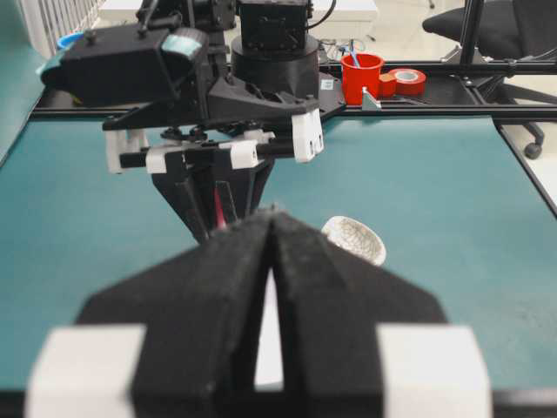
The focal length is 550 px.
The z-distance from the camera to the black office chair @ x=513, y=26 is 172.2 centimetres.
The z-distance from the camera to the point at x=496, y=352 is 46.5 centimetres.
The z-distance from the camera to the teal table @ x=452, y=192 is 64.9 centimetres.
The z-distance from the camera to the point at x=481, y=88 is 94.4 centimetres.
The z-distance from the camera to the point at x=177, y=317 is 6.3 centimetres.
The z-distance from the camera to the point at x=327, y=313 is 6.4 centimetres.
